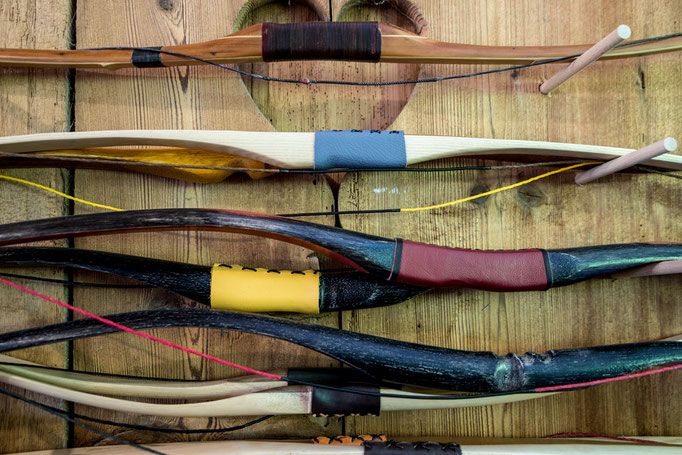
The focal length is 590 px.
| the blue leather grip at <359, 149> max extent | 8.8 cm |
| the black leather grip at <322, 41> longest dimension | 11.9 cm |
| estimated 3D distance, the dark red leather grip at <470, 268> to the black leather grip at <322, 41> | 27.2 cm |
